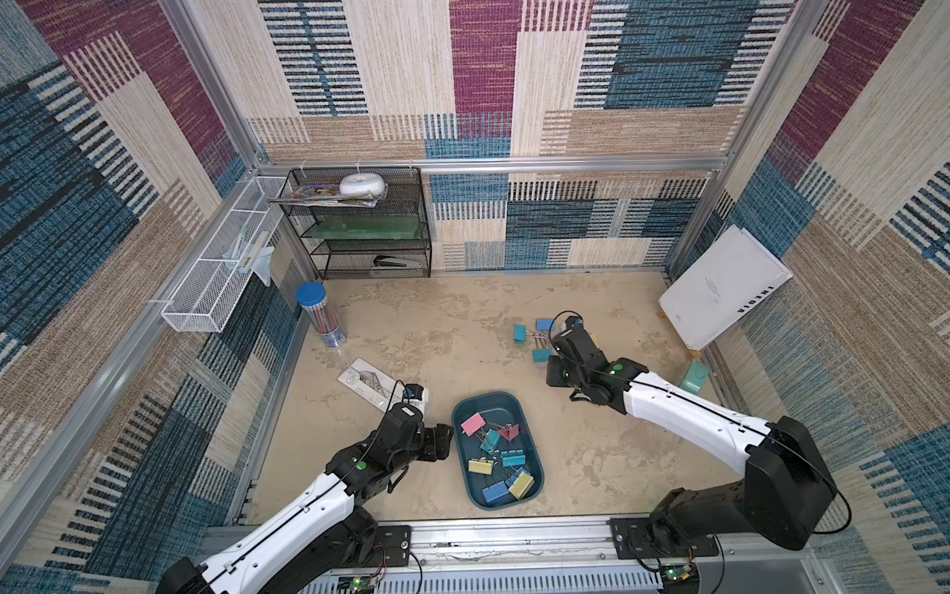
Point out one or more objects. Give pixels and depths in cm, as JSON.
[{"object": "teal binder clip front", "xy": [490, 441], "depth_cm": 85.9}, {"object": "white ruler package", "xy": [377, 385], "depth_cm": 97.5}, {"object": "teal binder clip", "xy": [510, 458], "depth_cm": 84.1}, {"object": "blue binder clip front", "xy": [495, 492], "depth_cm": 80.4}, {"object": "mint green tape roll", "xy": [697, 371], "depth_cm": 84.9}, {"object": "teal plastic storage box", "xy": [500, 464], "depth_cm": 84.4}]
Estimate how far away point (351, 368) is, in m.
1.01
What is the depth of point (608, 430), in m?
0.90
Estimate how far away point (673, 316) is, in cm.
101.4
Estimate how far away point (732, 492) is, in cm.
52.2
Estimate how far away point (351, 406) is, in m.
0.95
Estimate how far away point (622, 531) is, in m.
0.76
